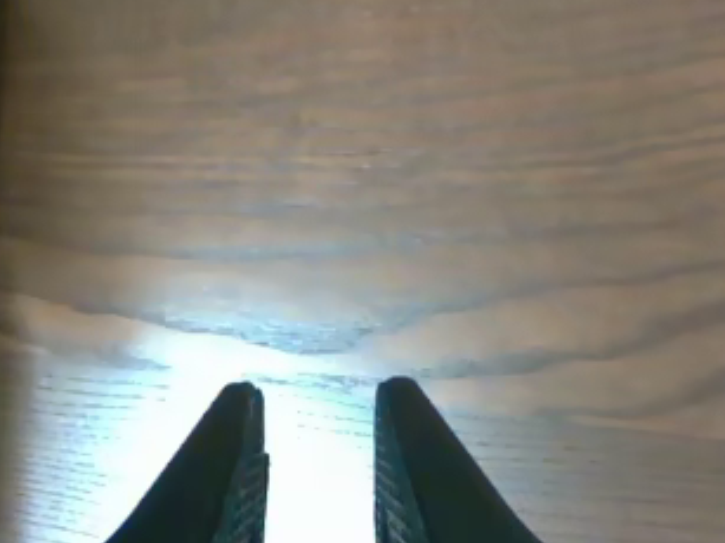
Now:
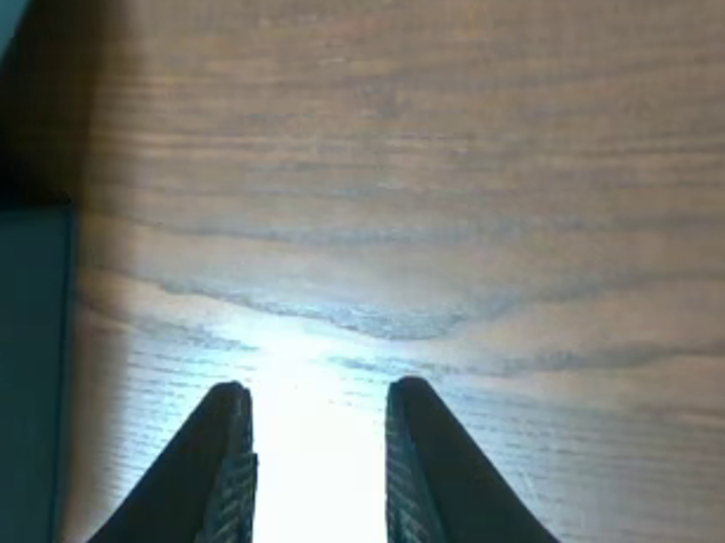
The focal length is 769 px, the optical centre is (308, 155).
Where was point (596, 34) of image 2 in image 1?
[488, 53]
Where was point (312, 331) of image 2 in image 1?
[224, 348]
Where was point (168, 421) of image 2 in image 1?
[84, 443]
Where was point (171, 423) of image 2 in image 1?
[86, 445]
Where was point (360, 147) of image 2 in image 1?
[267, 165]
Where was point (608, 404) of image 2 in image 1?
[507, 410]
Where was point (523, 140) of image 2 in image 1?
[422, 156]
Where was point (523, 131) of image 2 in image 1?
[422, 146]
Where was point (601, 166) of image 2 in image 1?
[495, 179]
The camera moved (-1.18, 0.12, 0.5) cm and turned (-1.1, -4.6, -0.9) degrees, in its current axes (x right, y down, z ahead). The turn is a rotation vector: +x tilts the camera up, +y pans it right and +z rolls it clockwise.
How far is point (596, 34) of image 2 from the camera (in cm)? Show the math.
Same point in image 1: (488, 53)
Lens distortion: small
Without the rotation = (488, 53) rotated by (1.1, 4.6, 0.9) degrees = (557, 39)
Shift in x = 557 - 596 = -39 px
Pixels from centre = 557 - 308 = 249 px
Depth = (focal length * move right - pixels from centre * move ahead) / shift = (769 * (-1.18) - 249 * 0.5) / (-39) = (-907.42 - 124.5) / (-39) = -1031.92 / (-39) = 26.5 cm
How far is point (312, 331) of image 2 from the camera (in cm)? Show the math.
Same point in image 1: (224, 348)
Lens distortion: small
Without the rotation = (224, 348) rotated by (1.1, 4.6, 0.9) degrees = (283, 330)
Shift in x = 283 - 312 = -29 px
Pixels from centre = 283 - 308 = -25 px
Depth = (focal length * move right - pixels from centre * move ahead) / shift = (769 * (-1.18) - (-25) * 0.5) / (-29) = (-907.42 - (-12.5)) / (-29) = -894.92 / (-29) = 30.9 cm
